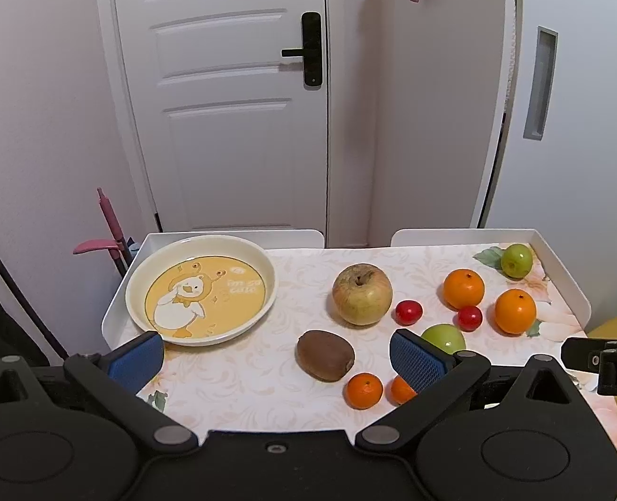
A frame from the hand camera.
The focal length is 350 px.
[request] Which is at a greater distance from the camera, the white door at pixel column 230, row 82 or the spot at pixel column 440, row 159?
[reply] The white door at pixel column 230, row 82.
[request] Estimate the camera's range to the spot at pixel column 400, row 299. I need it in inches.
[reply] 18.2 inches.
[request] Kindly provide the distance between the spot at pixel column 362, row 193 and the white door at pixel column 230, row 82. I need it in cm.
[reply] 70.4 centimetres.
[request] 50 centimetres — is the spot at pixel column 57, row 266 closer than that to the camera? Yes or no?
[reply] No.
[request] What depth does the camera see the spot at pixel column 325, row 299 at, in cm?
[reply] 46.2 centimetres.
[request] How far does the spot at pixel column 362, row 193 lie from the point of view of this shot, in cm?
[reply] 147.9 centimetres.
